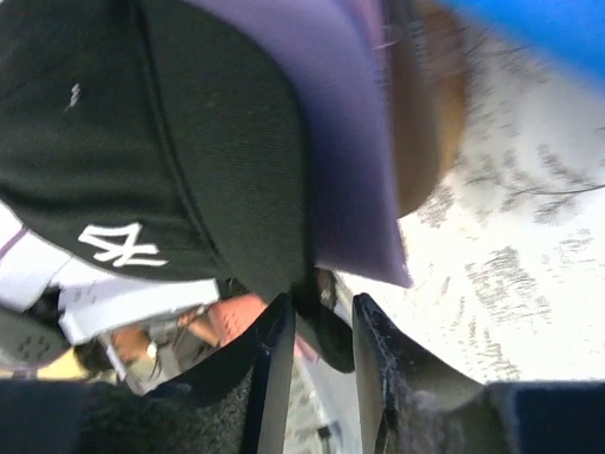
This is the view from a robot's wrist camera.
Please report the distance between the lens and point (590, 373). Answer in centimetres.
20.7 centimeters.
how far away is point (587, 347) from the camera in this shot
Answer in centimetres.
20.5 centimeters.
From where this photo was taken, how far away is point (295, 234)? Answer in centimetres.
14.7 centimeters.
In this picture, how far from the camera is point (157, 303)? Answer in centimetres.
63.7 centimeters.
